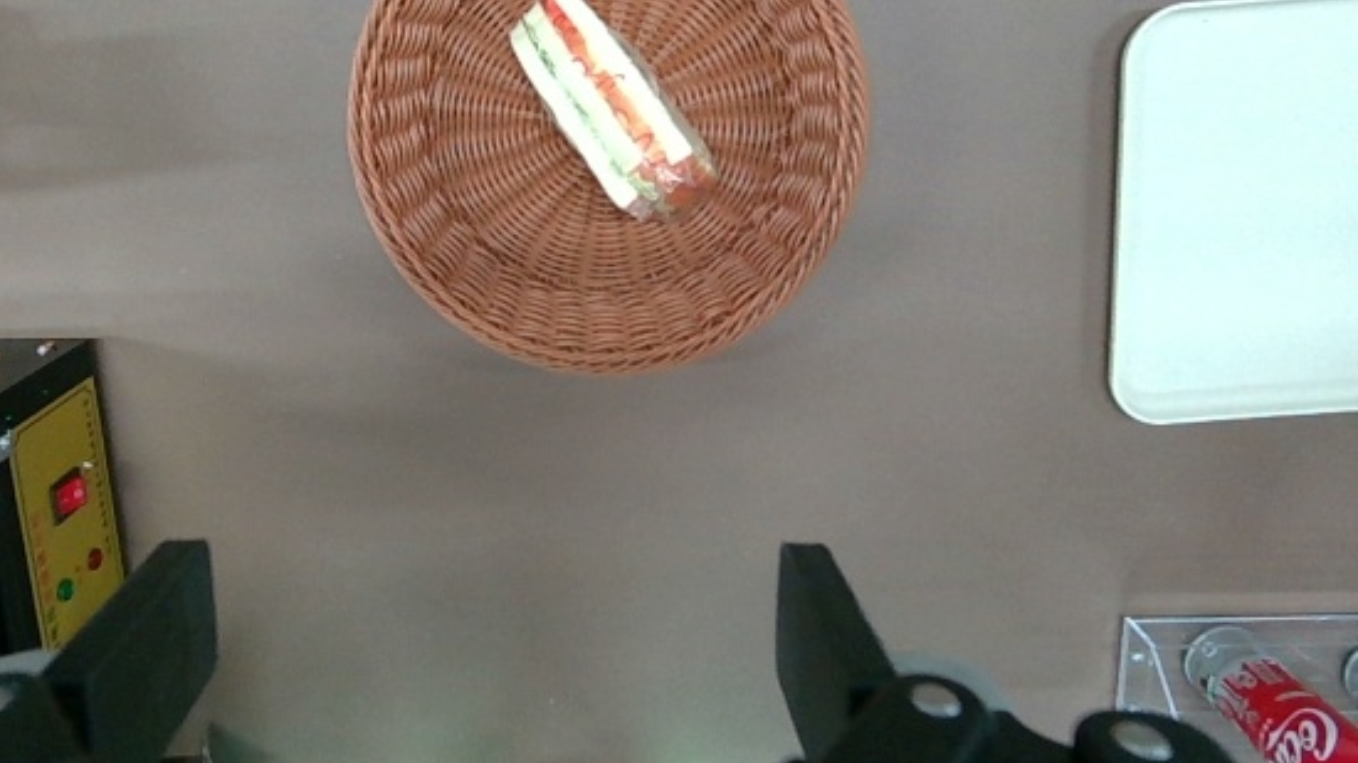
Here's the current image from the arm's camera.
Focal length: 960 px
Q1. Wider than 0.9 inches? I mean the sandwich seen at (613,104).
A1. Yes.

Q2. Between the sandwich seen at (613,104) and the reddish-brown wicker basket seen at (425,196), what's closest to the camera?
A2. The sandwich.

